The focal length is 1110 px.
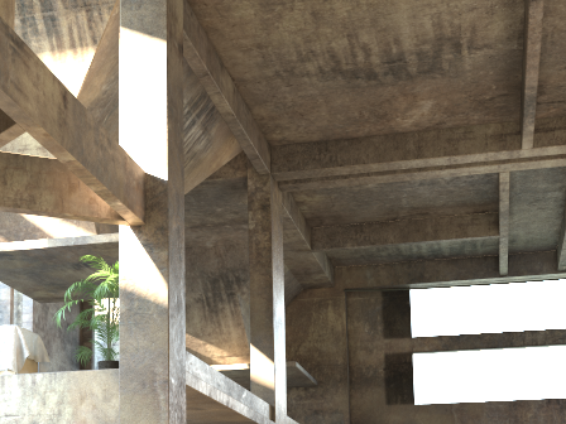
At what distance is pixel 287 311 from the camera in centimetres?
2974

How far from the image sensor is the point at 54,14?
1523 centimetres

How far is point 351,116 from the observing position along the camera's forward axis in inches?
789

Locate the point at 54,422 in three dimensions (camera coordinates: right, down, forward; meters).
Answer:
(-2.78, 2.55, 13.22)

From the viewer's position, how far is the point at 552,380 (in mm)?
55810

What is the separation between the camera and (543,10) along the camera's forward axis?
16603mm

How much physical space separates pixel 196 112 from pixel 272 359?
4646 mm

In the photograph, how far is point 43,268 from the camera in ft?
55.4

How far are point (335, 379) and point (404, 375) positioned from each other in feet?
5.94

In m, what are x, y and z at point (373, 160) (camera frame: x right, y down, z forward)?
(1.64, -0.90, 20.79)

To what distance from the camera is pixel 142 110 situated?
13777 millimetres

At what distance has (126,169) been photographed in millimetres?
12805

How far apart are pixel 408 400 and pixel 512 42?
13458 mm

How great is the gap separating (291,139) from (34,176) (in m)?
8.75

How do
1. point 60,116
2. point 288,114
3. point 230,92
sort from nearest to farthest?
point 60,116
point 230,92
point 288,114

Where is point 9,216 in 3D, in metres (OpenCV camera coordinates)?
(-4.04, 0.06, 16.34)

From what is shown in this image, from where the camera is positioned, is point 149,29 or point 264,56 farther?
point 264,56

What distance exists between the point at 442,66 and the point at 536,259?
11.9 metres

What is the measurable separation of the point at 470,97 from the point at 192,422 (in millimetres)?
7267

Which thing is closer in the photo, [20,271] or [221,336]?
[20,271]

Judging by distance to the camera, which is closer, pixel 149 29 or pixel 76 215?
pixel 76 215

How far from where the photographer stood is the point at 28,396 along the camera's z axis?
13390mm

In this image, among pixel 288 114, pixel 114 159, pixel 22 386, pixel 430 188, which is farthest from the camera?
pixel 430 188
